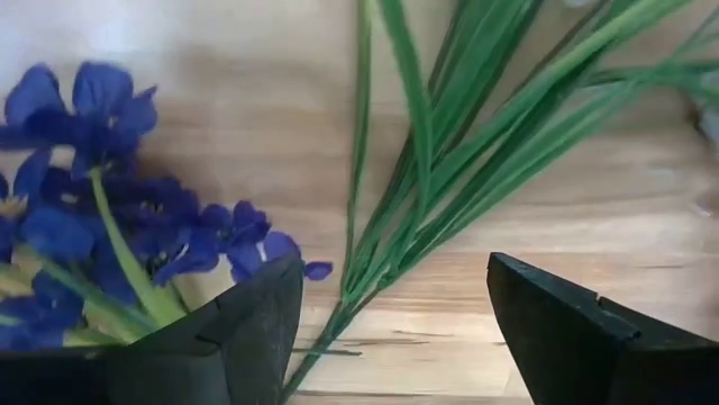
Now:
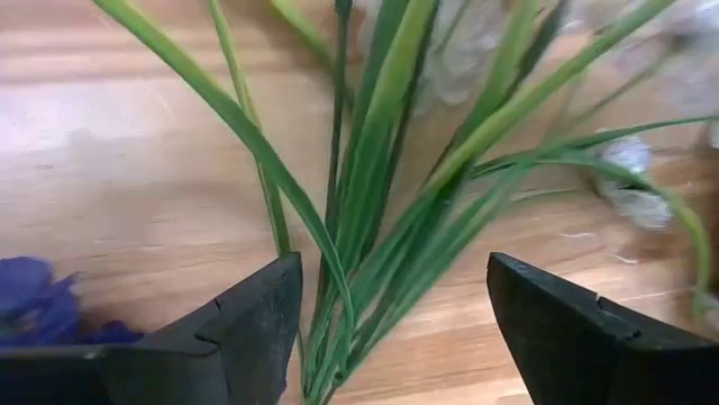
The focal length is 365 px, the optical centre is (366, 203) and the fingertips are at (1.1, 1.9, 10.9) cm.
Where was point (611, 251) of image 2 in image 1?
[688, 196]
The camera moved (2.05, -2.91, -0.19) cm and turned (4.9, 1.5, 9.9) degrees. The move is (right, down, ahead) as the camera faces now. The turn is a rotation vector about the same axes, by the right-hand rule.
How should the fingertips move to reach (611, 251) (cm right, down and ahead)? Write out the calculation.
Same point in image 1: (688, 196)
Lens distortion: small
With the camera's turn undone = (688, 196) rotated by (-4.9, -1.5, -9.9) degrees = (667, 174)
Shift in y = 174 - 251 = -77 px
Pixels from centre = 174 - 203 = -29 px
Depth = (focal length * move down - pixels from centre * move ahead) / shift = (365 * (-2.91) - (-29) * (-0.19)) / (-77) = (-1062.15 - 5.51) / (-77) = -1067.66 / (-77) = 13.9 cm
Right of the camera = (x - centre x) * depth / focal length = (611 - 366) * 13.9 / 365 = 9.3 cm
Down from the camera = (y - centre y) * depth / focal length = (251 - 203) * 13.9 / 365 = 1.8 cm
From the fingertips = (right, down, depth) - fingertips = (9.3, 1.8, 13.9) - (1.1, 1.9, 10.9) = (8.2, -0.1, 3.0) cm
If I closed now, would that point be between the fingertips? no
